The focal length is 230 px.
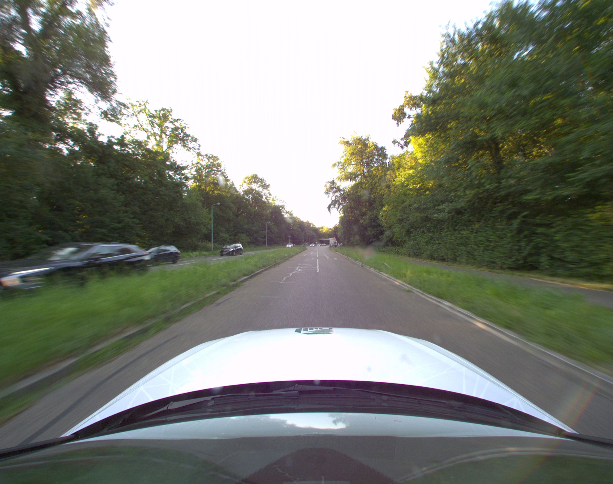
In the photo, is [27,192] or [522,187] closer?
[522,187]

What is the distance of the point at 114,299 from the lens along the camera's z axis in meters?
4.25

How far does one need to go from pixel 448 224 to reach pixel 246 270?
1229cm

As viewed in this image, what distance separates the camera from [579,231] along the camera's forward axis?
768 centimetres

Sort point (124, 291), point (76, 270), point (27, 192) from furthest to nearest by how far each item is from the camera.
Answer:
1. point (27, 192)
2. point (76, 270)
3. point (124, 291)

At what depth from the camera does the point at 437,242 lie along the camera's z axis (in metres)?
15.9

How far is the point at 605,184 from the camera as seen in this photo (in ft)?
22.4

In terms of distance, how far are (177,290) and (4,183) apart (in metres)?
16.1

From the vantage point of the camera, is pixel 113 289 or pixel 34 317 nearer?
pixel 34 317

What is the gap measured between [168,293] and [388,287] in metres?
6.43

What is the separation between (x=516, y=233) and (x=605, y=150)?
4812 millimetres

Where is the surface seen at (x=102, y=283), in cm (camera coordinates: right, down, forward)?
(-501, 103, 552)

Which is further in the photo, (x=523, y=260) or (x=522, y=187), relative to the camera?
(x=523, y=260)

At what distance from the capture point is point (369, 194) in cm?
3806

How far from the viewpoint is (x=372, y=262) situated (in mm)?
14014

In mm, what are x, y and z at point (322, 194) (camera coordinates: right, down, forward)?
(2218, -8497, 42718)

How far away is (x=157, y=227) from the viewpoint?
2687 cm

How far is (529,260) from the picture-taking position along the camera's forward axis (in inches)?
368

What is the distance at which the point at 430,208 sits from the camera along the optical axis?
1593 centimetres

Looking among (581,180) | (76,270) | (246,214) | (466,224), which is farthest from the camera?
(246,214)

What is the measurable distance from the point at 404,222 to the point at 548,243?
1245 centimetres

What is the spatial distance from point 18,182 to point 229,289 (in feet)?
50.7

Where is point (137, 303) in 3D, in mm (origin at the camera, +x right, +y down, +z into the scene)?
(-3549, 1276, 4707)
